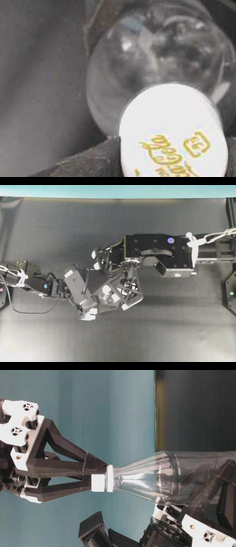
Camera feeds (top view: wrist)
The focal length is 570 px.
Now find how far the white bottle cap at pixel (173, 147) is from the spot at pixel (200, 19). Use mm.
Answer:
77 mm
Which is further into the scene, the spot at pixel (164, 4) or the white bottle cap at pixel (173, 147)?
Answer:
the spot at pixel (164, 4)
what depth is the spot at pixel (186, 32) at
Use mm.
Answer:
220 mm
Give me the depth of the spot at pixel (44, 9). Use mm.
Answer:
351 mm
Looking at this photo, would you say the spot at pixel (213, 1) is nearer to the camera than the spot at pixel (200, 19)?
Answer:
no
I need to know which of the spot at pixel (188, 122) and the spot at pixel (63, 141) is farther from the camera.
Answer:
the spot at pixel (63, 141)
Taking depth into account, what's the distance between the spot at pixel (186, 32) and the spot at pixel (188, 122) in mm?
Answer:
62 mm
how far the spot at pixel (164, 4) from the spot at pixel (63, 141)
Use mm.
Answer:
162 mm
